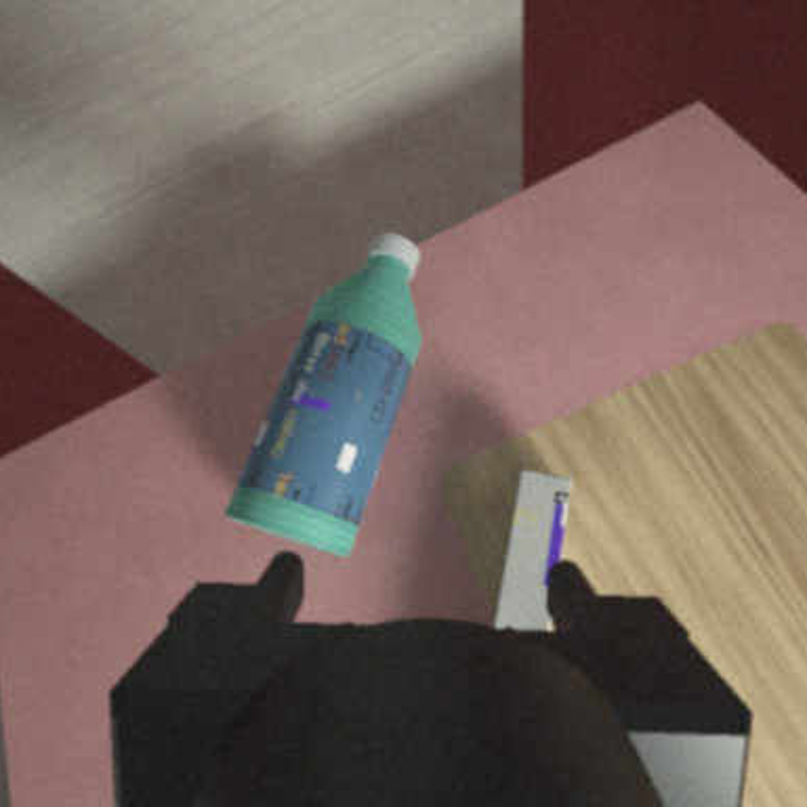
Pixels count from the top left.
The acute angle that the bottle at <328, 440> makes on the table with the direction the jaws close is 74°.
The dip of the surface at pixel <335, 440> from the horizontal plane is 34°.
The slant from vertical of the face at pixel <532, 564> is 90°.
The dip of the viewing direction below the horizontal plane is 64°.
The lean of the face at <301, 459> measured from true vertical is 77°.
